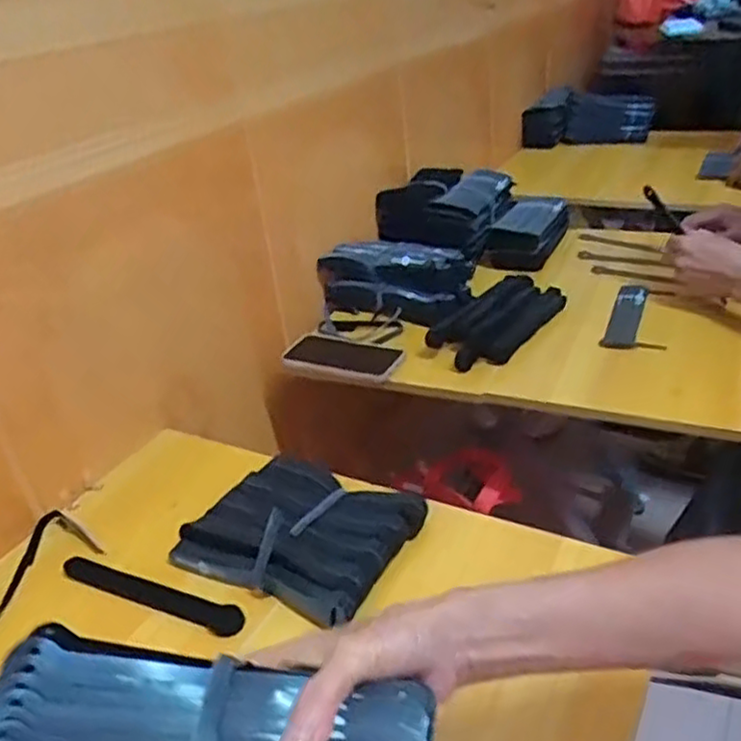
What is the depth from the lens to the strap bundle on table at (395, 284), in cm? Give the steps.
Opposite edges: (317, 270), (470, 293)
Actual size parallel to the image plane ≈ 24.2 cm
Apparent size = √((470 − 317)² + (293 − 270)²) = 155 px
Focal length ≈ 700 px
Depth = focal length × actual size / apparent size = 700 × 24.2 / 155 = 109.3 cm
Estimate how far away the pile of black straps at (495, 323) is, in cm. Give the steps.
Opposite edges: (454, 362), (560, 290)
Actual size parallel to the image plane ≈ 18.2 cm
Apparent size = √((560 − 454)² + (362 − 290)²) = 128 px
Depth = focal length × actual size / apparent size = 700 × 18.2 / 128 = 99.5 cm
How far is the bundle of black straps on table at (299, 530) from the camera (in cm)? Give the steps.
Opposite edges: (183, 524), (365, 599)
Actual size parallel to the image plane ≈ 18.9 cm
Apparent size = √((365 − 183)² + (599 − 524)²) = 197 px
Depth = focal length × actual size / apparent size = 700 × 18.9 / 197 = 67.2 cm
